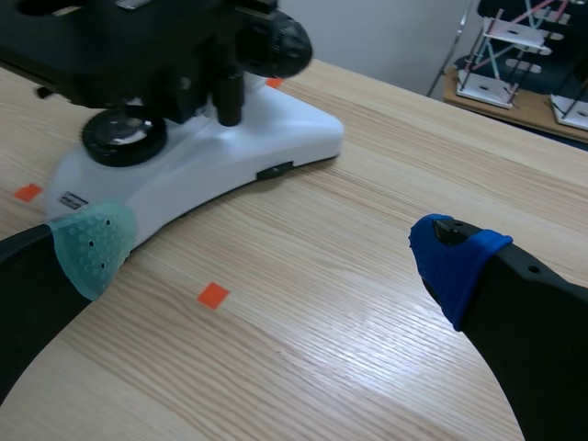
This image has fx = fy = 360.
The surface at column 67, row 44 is 7.3 in above the table.
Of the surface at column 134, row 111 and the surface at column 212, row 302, the surface at column 212, row 302 is lower.
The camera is 10.9 in above the table.
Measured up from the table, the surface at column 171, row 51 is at 6.9 in.
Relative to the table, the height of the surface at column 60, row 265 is 7.7 in.
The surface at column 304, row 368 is 0.0 in above the table.
